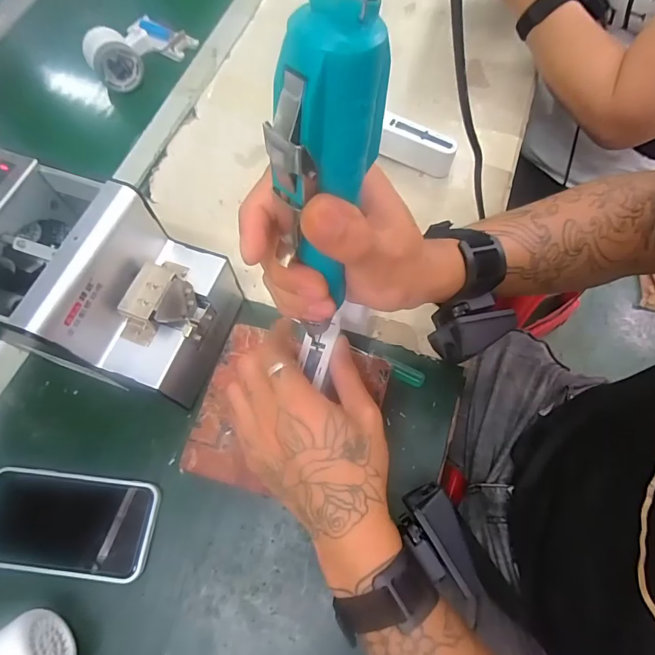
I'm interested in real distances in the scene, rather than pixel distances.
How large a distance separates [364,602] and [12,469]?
12.56 inches

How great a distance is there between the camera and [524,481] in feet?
1.374

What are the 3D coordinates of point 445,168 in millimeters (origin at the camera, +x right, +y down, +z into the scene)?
(131, -177, 460)

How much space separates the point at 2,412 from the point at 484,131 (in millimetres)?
592

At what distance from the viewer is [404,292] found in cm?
23.6

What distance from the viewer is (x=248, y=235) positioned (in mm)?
201

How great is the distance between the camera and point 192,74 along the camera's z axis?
553 millimetres

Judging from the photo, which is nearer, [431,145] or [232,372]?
[232,372]

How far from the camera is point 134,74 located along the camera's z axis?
21.20 inches

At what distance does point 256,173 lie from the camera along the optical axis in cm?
49.0

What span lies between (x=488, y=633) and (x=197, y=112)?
0.681 m

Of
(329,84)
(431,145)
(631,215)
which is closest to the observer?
(329,84)

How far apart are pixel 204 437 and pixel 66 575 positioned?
0.150 meters

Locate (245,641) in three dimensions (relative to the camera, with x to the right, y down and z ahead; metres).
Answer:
(-0.062, 0.240, 0.313)

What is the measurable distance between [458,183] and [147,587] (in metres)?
0.491

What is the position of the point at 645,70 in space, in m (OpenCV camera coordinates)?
(0.324, -0.262, 0.420)

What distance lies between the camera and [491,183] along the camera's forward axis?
46.8 cm

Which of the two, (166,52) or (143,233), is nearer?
(143,233)

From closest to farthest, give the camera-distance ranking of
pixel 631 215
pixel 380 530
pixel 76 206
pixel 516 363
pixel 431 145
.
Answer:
pixel 380 530 → pixel 631 215 → pixel 76 206 → pixel 431 145 → pixel 516 363

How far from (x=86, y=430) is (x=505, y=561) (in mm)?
445

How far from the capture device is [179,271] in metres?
0.346

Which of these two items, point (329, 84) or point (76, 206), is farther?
point (76, 206)

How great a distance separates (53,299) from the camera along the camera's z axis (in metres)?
0.268
